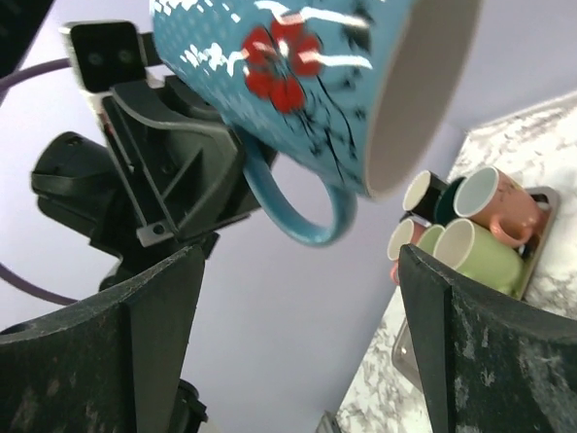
Q: lateral offset of the blue mug at <331, 63> from the end effector's fingertips.
10 millimeters right

